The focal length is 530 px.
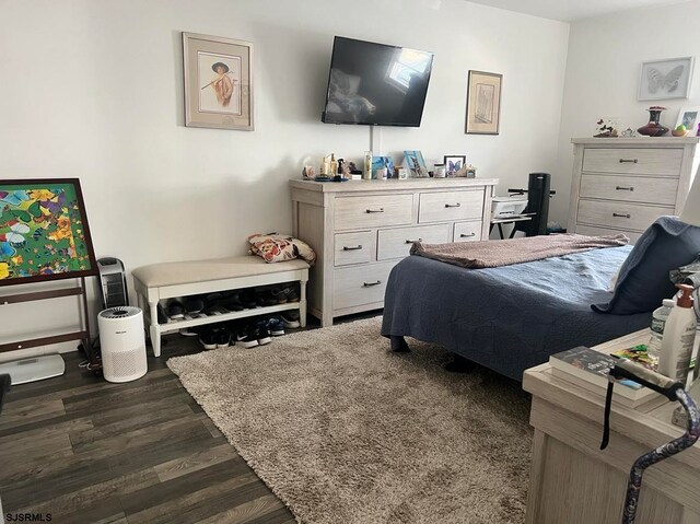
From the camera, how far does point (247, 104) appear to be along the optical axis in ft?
11.7

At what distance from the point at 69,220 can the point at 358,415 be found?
6.12 ft

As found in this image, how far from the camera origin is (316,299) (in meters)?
3.73

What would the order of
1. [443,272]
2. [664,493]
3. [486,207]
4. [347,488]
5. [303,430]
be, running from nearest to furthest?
[664,493]
[347,488]
[303,430]
[443,272]
[486,207]

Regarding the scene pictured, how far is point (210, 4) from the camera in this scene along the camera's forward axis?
334 cm

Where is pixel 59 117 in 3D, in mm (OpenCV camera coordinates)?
(-1627, -809, 2984)

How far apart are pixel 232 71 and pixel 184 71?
32cm

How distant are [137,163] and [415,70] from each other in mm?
2181

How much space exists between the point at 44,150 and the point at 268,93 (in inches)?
56.8

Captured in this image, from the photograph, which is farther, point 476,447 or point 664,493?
point 476,447

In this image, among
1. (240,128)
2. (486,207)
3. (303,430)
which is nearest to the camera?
(303,430)

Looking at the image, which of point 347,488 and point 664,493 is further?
point 347,488

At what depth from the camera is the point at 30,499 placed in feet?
6.17

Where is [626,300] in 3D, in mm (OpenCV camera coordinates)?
(1050, 146, 2025)

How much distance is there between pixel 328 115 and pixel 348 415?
2.20 m

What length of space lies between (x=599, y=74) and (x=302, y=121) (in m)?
3.02

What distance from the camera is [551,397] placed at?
4.27 ft

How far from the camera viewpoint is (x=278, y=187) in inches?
151

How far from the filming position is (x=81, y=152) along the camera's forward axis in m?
3.08

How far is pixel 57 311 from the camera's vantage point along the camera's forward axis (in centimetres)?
314

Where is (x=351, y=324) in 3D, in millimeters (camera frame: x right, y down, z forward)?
(11, 432, 3693)

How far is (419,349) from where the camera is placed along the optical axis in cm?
323
